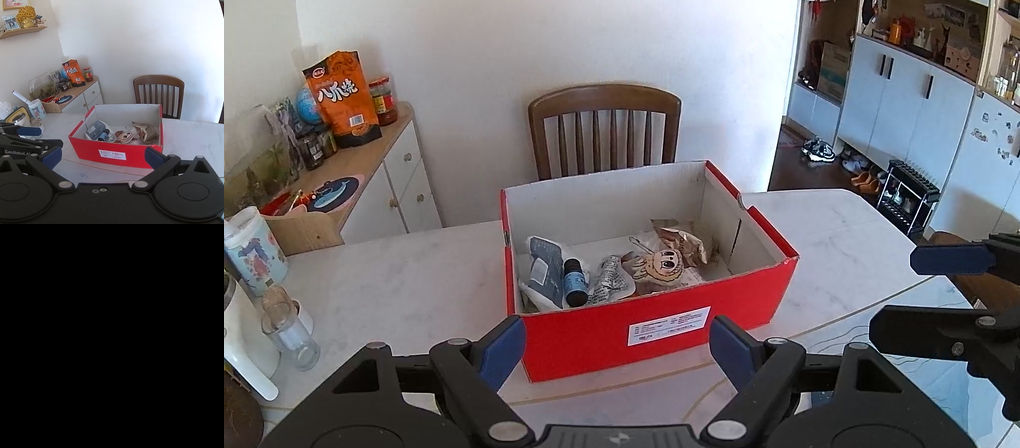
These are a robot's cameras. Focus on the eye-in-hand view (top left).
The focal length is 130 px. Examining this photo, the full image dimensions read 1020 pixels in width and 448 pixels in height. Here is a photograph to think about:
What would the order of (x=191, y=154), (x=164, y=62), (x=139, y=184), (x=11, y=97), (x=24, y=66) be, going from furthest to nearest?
(x=164, y=62) → (x=24, y=66) → (x=11, y=97) → (x=191, y=154) → (x=139, y=184)

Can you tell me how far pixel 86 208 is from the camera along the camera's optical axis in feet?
0.127

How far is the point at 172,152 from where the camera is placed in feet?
1.253

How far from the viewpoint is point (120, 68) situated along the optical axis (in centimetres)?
113.2

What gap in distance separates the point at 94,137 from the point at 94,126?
4.1 cm

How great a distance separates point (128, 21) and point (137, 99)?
0.712 metres

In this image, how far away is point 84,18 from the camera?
0.951 meters

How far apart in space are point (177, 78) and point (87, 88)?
78.5cm

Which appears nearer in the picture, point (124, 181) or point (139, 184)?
point (139, 184)

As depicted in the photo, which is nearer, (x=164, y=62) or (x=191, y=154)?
(x=191, y=154)

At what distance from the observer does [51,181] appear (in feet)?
0.170

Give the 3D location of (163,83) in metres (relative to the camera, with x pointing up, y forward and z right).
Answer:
(0.240, 1.002, 0.433)

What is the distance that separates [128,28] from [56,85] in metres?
0.817

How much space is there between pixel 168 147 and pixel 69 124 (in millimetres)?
482

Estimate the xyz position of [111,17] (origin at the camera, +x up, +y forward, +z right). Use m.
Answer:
(0.815, 0.889, 0.013)

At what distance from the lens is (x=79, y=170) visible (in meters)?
0.384

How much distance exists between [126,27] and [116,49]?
224 millimetres

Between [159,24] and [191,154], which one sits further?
[159,24]

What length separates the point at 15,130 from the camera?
0.636 ft

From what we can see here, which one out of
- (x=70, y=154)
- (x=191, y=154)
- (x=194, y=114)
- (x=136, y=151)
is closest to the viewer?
(x=136, y=151)

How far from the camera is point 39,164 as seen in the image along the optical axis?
0.211 ft

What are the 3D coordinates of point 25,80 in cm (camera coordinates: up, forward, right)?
(25.4, 81.5, -66.7)

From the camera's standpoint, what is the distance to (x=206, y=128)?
431mm
